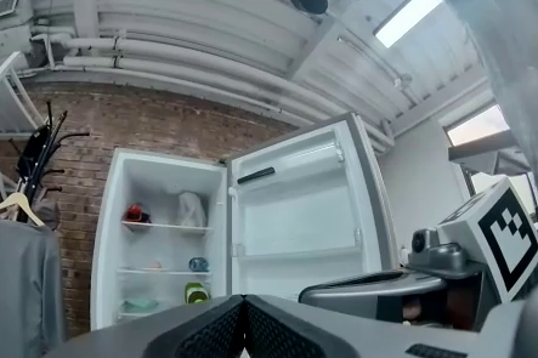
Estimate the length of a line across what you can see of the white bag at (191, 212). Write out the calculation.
Actual span ~ 17.0 cm
Edge pixels: (191, 193), (191, 226)
Span in the image = 226 - 193 = 33 px
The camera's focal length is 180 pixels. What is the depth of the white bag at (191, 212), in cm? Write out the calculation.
Distance from the camera = focal length * actual span / span in the image = 180 * 17.0 / 33 = 92.7 cm
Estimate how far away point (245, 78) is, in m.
1.471
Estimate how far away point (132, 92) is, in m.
1.355
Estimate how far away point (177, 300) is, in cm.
90.6
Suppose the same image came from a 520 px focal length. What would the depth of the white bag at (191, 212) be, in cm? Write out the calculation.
Distance from the camera = focal length * actual span / span in the image = 520 * 17.0 / 33 = 267.9 cm
